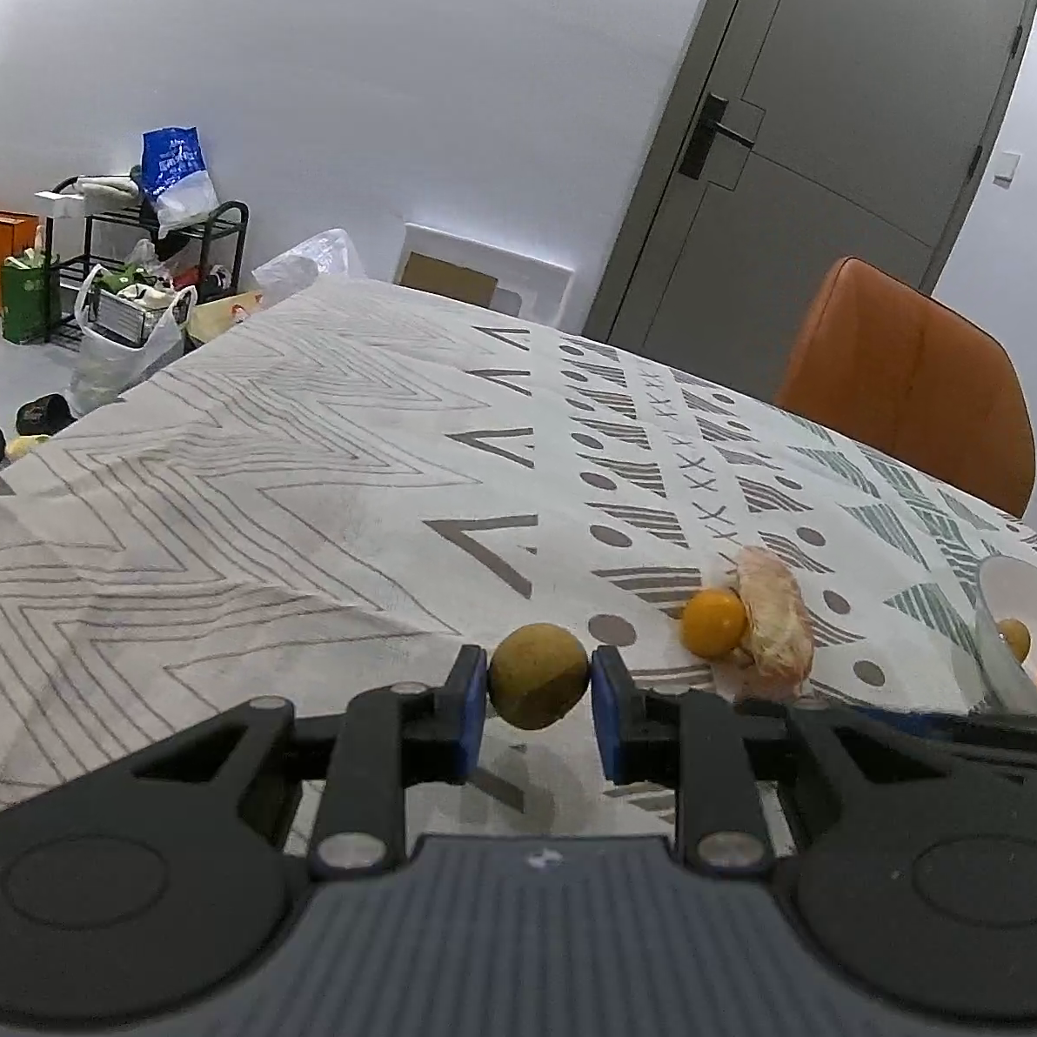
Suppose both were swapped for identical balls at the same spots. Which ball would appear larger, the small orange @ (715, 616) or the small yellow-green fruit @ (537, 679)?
the small yellow-green fruit
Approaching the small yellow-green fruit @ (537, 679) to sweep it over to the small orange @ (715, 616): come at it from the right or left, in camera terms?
left
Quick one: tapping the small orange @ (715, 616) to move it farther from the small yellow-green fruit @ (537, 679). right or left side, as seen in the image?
left
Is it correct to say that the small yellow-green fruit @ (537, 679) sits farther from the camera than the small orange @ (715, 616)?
no
